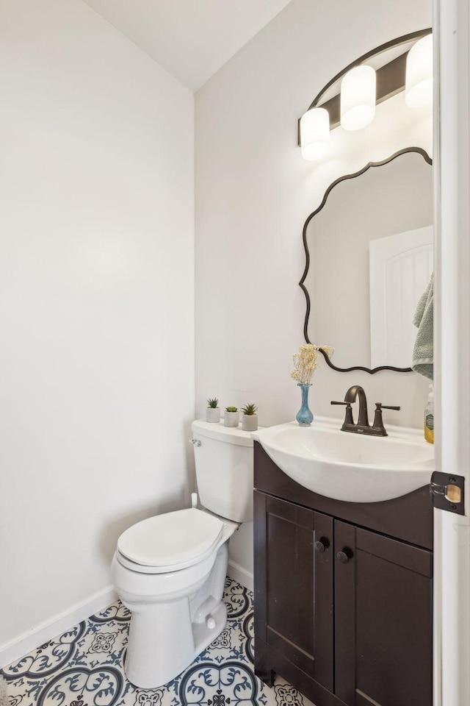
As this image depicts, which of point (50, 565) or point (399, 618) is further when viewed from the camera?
point (50, 565)

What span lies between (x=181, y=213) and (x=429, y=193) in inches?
51.0

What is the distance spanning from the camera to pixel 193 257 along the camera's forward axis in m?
2.03

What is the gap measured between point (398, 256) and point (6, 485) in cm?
171

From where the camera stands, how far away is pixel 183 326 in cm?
197

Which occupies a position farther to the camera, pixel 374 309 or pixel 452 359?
pixel 374 309

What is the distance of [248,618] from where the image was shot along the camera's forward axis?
1.51 metres

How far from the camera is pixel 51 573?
143 centimetres

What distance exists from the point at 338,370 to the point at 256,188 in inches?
38.9

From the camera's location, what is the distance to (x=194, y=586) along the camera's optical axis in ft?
4.06

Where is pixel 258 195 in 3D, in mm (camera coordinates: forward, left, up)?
(1679, -118, 773)

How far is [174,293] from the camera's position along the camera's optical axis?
1919 millimetres

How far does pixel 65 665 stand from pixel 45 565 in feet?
1.16

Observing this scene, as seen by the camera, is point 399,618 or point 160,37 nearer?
point 399,618

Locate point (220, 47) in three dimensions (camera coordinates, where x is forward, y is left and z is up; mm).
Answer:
(1771, 74, 1587)

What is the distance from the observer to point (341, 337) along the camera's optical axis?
4.50 feet

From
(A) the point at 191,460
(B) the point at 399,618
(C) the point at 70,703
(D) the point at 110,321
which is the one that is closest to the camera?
(B) the point at 399,618

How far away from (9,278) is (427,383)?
1.59m

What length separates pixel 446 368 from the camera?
0.57 metres

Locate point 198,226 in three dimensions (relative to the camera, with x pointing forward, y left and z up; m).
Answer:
(2.01, 0.21, 0.74)

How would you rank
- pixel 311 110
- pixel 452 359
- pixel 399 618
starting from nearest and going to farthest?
pixel 452 359, pixel 399 618, pixel 311 110

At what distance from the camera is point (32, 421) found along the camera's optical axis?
1.39 metres

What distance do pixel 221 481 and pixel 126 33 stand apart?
2.23 m
